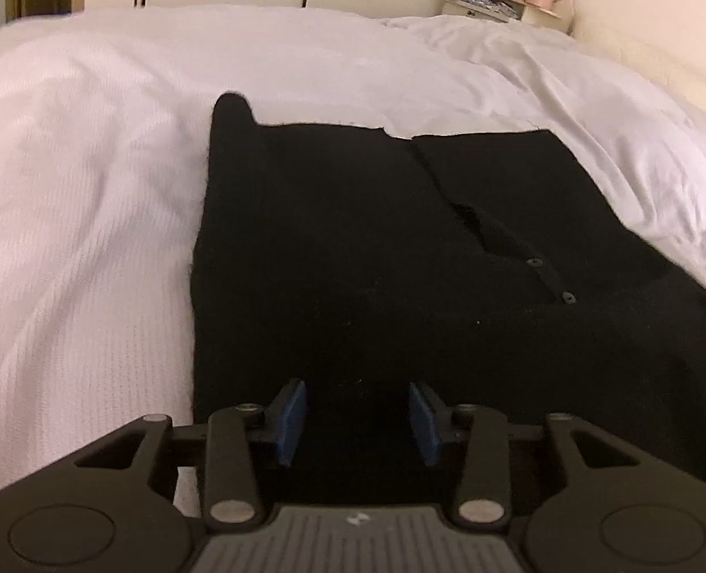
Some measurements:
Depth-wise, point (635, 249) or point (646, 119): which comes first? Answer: point (635, 249)
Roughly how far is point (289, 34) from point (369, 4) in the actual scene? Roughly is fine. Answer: 136 centimetres
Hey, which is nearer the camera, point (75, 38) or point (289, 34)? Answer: point (75, 38)
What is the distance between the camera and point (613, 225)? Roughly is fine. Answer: 34 centimetres
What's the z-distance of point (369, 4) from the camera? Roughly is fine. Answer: 165 centimetres
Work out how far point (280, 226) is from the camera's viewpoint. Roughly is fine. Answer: 21 centimetres
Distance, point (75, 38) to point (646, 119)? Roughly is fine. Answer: 81 centimetres
